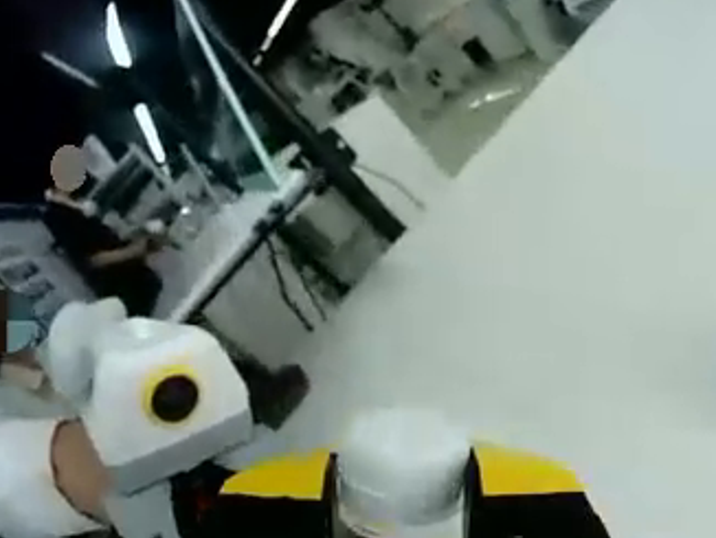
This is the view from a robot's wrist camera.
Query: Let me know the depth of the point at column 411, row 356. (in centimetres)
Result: about 37.3 centimetres
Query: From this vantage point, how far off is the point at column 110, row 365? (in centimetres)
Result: about 16.0 centimetres
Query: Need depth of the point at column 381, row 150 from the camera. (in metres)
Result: about 1.959 metres
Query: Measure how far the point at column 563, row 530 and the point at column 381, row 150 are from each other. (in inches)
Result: about 77.7 inches
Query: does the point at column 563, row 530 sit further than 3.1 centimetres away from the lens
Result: yes
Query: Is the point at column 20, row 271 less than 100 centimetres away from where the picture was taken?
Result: no
